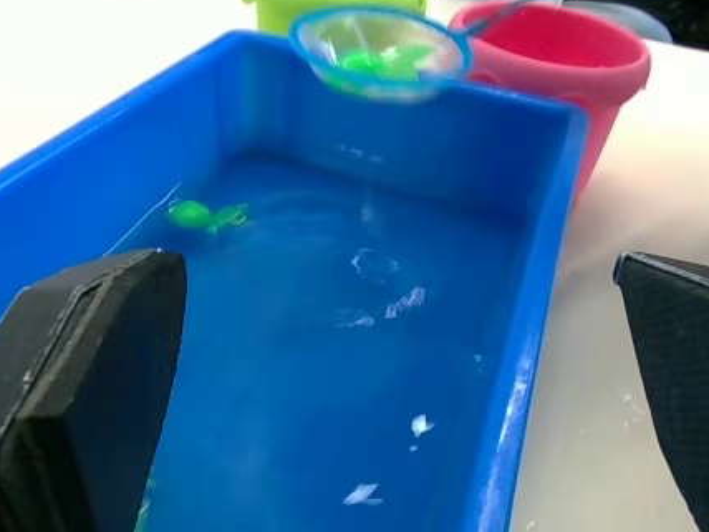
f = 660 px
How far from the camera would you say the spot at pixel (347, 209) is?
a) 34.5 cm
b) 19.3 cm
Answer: a) 34.5 cm
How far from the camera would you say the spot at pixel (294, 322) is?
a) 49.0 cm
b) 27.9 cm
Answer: b) 27.9 cm
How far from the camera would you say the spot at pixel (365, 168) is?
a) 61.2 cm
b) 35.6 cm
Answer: b) 35.6 cm
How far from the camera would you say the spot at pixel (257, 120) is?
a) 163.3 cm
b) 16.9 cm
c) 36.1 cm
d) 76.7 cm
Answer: c) 36.1 cm
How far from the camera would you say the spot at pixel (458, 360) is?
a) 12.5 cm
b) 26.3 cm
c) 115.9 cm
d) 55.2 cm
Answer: b) 26.3 cm
